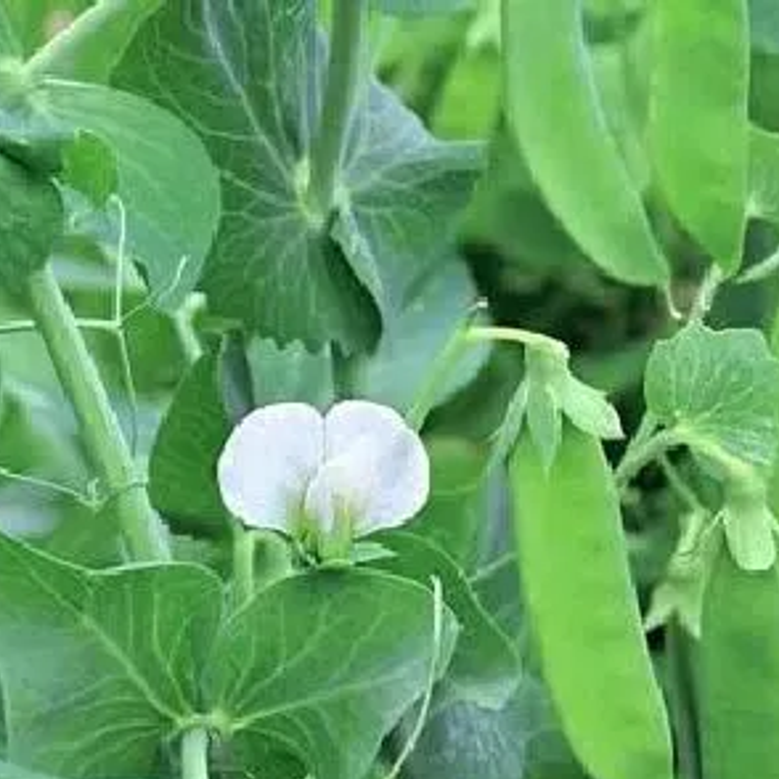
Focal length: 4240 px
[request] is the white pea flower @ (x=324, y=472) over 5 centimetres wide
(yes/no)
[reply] No
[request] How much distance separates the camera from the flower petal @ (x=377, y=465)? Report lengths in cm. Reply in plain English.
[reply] It's about 58.4 centimetres away.
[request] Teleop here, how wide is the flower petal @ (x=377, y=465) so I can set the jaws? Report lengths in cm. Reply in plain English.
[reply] It's about 1.8 centimetres across.
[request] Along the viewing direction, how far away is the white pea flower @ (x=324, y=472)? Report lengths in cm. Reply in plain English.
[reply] Around 58.2 centimetres.
